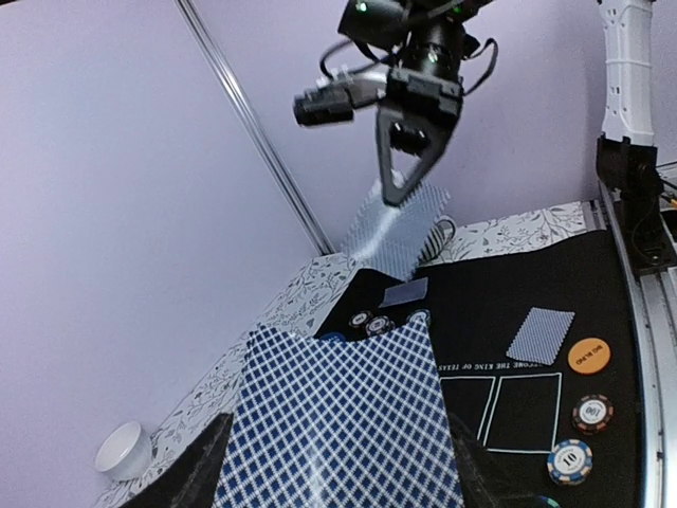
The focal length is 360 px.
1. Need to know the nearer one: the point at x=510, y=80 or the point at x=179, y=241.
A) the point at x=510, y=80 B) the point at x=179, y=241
A
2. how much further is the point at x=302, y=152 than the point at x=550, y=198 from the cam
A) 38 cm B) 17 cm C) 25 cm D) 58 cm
C
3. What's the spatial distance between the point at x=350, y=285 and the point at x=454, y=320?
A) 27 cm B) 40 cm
A
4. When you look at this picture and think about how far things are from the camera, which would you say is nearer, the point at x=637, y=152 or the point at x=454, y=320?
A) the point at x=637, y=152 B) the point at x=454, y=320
A
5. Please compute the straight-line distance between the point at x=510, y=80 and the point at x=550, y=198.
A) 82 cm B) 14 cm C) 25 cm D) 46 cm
C
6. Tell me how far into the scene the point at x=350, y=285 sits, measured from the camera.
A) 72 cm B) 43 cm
A
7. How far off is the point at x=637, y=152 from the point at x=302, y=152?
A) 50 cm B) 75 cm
B
